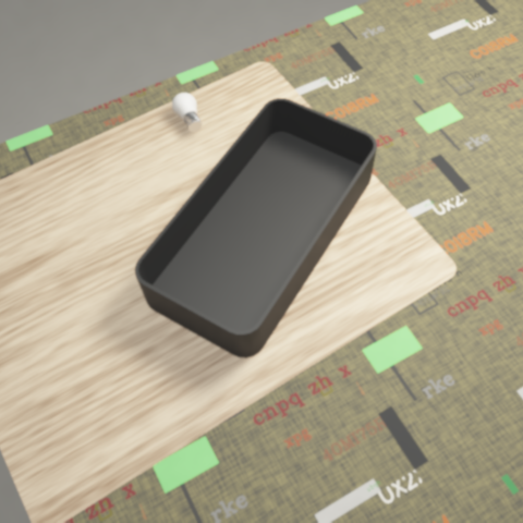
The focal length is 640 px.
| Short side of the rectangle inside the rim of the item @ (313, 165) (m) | 0.122 metres |
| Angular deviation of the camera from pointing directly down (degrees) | 31 degrees |
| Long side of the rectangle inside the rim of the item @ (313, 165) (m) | 0.250 metres |
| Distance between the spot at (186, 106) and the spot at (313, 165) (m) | 0.155 metres |
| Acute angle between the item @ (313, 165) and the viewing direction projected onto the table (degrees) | 35 degrees |
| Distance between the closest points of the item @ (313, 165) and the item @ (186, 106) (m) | 0.065 metres |
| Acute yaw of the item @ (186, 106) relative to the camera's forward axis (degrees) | 21 degrees |
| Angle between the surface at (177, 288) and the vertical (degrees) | 90 degrees |
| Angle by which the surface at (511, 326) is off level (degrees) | 0 degrees |
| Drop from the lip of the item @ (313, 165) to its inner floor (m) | 0.049 metres |
